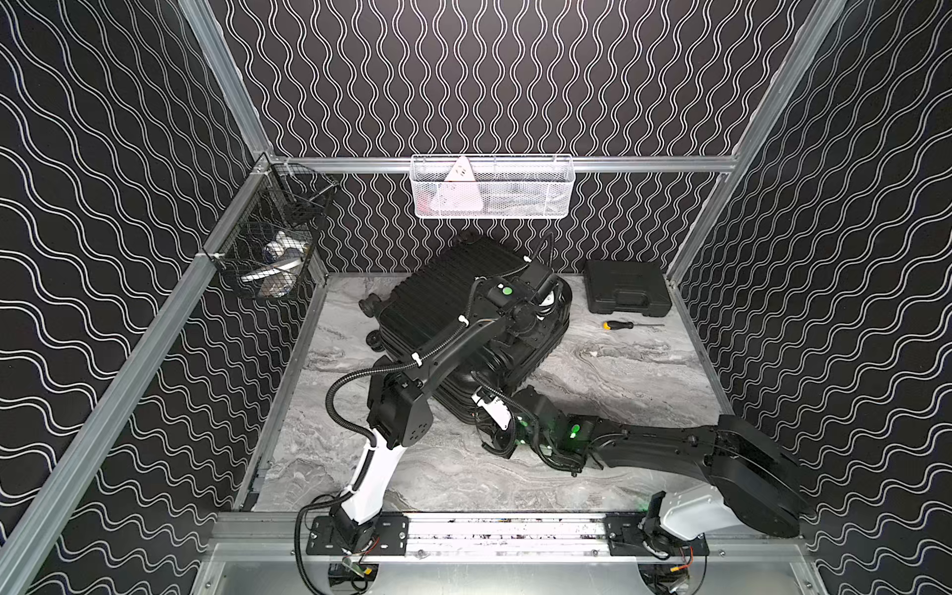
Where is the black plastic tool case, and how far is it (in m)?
(634, 287), 1.126 m
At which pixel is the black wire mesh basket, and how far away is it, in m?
(266, 249), 0.855 m
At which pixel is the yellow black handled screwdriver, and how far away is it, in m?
(609, 325), 1.077 m
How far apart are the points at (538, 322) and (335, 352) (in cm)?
60.0
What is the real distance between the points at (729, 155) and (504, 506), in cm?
101.9
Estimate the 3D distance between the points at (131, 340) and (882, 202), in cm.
122.6
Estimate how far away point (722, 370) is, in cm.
102.9
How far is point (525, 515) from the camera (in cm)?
78.5
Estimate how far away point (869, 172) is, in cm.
61.8
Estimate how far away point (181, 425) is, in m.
0.68
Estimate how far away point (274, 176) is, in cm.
93.8
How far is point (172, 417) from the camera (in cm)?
65.8
